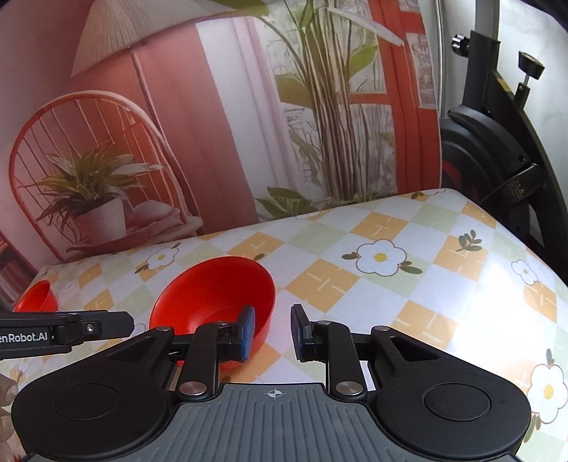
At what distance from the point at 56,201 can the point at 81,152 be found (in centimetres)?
14.4

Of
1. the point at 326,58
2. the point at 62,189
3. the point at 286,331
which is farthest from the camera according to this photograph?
the point at 62,189

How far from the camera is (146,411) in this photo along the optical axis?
1.78 inches

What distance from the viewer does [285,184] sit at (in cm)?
48.8

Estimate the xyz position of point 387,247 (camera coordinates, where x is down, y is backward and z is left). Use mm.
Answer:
(0, -282, -132)

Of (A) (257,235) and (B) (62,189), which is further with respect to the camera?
(B) (62,189)

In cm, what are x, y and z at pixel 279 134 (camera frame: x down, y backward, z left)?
(-19.4, -43.0, -1.5)

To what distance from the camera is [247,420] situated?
4.7cm

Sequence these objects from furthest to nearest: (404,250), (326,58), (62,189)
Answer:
(62,189), (326,58), (404,250)

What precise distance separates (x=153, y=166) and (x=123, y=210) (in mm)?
128

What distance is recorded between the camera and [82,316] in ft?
0.441

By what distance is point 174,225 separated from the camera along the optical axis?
1.724ft

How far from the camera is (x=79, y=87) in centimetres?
30.3

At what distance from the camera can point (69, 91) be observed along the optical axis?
300mm

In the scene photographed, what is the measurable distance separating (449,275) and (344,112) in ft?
1.058

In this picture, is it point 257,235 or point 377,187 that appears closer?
point 257,235

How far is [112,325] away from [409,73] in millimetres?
549

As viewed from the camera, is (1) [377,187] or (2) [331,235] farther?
(1) [377,187]

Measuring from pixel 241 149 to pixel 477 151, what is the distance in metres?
0.492

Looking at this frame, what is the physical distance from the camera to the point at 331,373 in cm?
6.3

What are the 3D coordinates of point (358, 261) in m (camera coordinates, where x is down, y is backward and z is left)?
(0.015, -0.279, -0.095)

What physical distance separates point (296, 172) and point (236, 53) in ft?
0.787

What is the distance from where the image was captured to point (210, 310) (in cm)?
26.9
